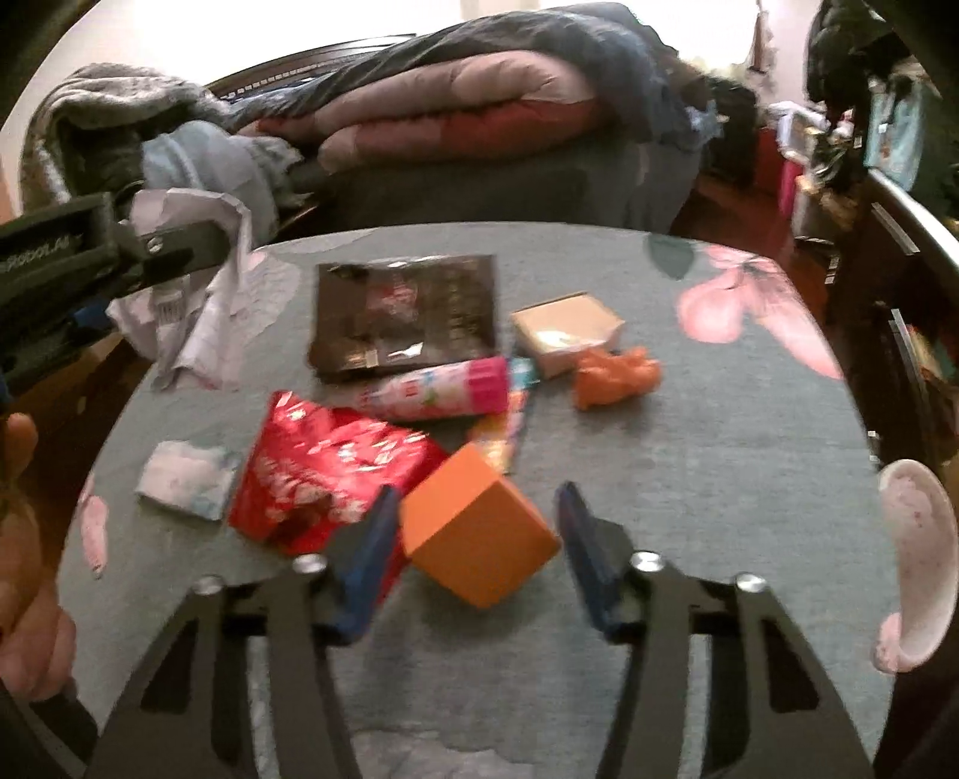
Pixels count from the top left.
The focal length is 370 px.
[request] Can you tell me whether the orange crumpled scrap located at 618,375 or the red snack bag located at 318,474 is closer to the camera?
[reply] the red snack bag
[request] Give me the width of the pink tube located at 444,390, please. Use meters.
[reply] 0.022m
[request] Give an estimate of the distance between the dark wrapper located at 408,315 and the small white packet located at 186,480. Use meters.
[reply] 0.154m
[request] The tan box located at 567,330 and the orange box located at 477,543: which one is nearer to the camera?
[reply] the orange box
